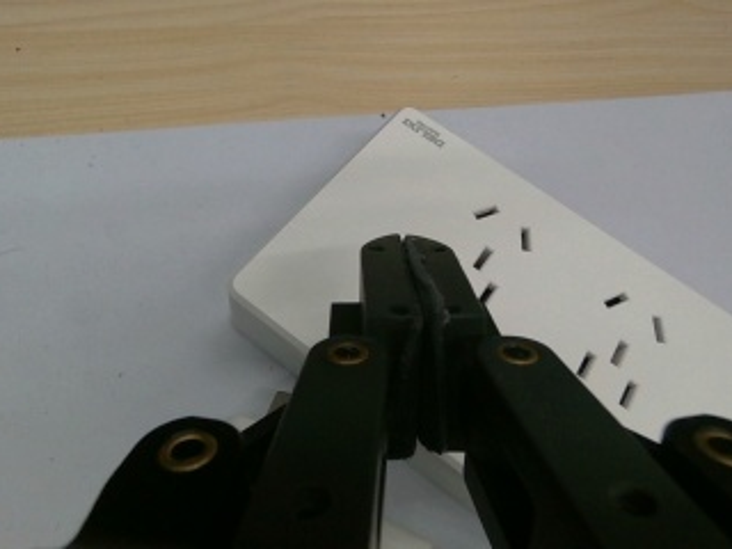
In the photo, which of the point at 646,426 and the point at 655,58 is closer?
the point at 646,426

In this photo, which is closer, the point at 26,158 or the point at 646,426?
the point at 646,426

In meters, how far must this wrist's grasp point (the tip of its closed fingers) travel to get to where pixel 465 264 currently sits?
0.031

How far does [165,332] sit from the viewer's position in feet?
0.464

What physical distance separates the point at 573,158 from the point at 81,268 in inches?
6.99

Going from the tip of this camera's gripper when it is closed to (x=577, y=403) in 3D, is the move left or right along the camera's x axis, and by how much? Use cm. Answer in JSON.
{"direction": "right", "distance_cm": 1.7}

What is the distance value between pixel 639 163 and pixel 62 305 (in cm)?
21.1

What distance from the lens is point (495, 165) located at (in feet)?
0.507

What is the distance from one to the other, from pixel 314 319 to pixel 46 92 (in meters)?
0.161

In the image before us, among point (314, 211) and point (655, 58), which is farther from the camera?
point (655, 58)

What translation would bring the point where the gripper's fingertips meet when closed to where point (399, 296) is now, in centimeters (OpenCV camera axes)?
(-0.5, 0.2, -2.5)

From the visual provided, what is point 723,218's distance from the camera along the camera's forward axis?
192 mm

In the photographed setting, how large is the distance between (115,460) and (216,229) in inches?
2.82

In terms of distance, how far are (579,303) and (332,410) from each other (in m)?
0.098

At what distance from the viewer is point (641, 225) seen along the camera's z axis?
184mm

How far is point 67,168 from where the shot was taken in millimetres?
161

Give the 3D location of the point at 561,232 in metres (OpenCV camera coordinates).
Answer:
(0.058, -0.013, 0.147)

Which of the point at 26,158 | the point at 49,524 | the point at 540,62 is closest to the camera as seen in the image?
the point at 49,524

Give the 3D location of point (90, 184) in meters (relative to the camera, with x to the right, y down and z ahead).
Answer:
(-0.089, -0.029, 0.159)

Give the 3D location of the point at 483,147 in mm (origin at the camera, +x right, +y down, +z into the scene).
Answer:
(45, -49, 191)

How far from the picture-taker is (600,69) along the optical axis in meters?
0.254

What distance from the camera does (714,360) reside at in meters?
0.135

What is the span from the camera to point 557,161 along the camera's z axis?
0.193 m

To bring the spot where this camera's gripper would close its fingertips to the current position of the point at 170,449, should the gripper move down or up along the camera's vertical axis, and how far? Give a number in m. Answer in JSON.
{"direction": "down", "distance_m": 0.019}

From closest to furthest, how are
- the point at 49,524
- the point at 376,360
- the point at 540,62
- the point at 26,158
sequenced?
the point at 376,360, the point at 49,524, the point at 26,158, the point at 540,62

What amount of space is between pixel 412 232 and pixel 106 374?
0.092 meters

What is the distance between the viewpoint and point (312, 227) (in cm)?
13.6
